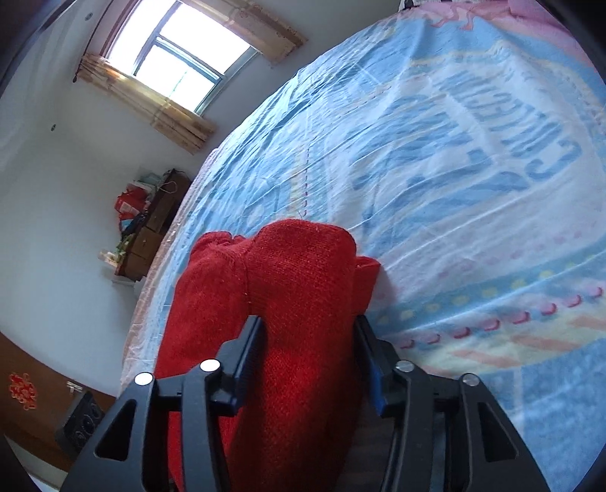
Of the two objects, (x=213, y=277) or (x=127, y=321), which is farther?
(x=127, y=321)

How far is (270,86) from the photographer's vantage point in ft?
4.953

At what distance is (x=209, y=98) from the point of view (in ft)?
5.199

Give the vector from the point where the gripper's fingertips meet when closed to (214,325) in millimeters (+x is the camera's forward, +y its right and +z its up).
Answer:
(9, -59, -5)

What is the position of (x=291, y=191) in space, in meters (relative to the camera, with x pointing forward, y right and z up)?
(0.222, -0.013, 0.068)

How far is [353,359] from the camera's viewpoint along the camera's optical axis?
100mm

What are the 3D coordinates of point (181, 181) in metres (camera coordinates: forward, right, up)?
(2.175, -1.340, 0.864)

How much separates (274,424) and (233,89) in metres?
2.184

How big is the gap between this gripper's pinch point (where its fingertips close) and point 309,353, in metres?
0.037

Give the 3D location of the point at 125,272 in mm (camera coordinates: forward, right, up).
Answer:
(1790, -1749, -111)

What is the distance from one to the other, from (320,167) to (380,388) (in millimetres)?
191

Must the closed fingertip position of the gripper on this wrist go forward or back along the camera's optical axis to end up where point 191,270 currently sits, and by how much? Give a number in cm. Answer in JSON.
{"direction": "forward", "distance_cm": 7.1}

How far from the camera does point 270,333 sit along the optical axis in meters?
0.106

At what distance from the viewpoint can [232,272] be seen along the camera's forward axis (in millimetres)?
147

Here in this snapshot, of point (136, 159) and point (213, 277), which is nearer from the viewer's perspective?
point (213, 277)

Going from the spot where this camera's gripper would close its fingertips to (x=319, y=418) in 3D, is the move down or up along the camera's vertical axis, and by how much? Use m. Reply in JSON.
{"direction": "down", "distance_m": 0.030}

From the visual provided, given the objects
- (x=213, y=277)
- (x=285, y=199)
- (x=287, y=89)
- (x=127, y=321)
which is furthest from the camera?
(x=127, y=321)

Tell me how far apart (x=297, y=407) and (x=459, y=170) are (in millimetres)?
142

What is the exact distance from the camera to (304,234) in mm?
126

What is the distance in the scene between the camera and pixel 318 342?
9.3cm

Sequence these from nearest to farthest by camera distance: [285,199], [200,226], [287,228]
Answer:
[287,228]
[285,199]
[200,226]

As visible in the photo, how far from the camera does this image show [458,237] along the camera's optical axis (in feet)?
0.297

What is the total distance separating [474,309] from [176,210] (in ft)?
8.339

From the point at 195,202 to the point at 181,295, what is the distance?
0.598 meters

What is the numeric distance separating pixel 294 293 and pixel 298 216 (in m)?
0.098

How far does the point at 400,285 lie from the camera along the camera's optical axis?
0.104 m

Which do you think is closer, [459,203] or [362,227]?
[459,203]
